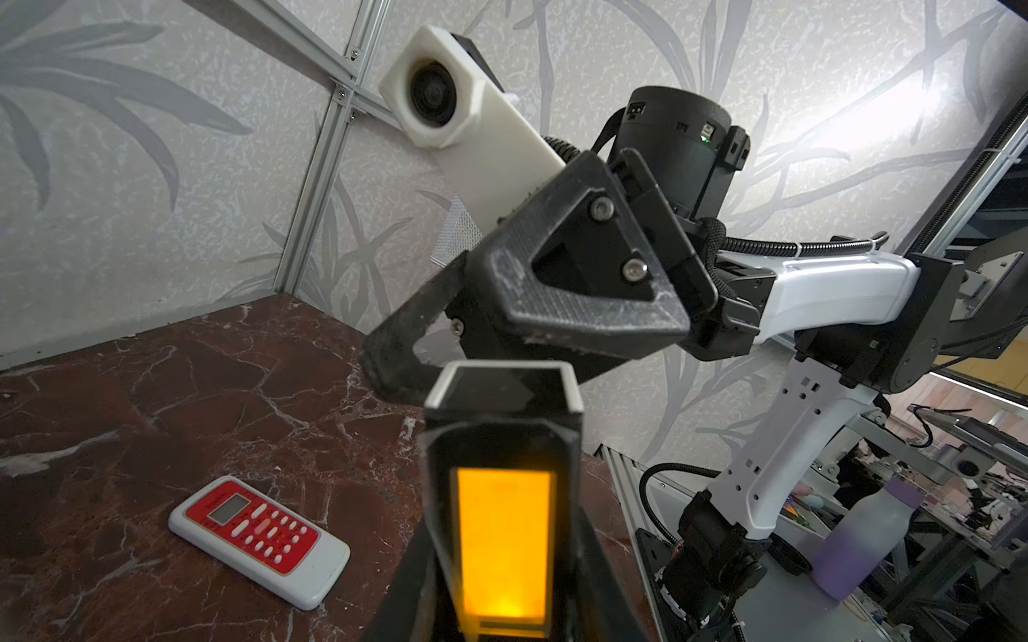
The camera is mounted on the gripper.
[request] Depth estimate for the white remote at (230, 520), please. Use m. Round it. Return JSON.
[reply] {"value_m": 0.29}
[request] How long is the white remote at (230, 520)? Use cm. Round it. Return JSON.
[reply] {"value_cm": 13}
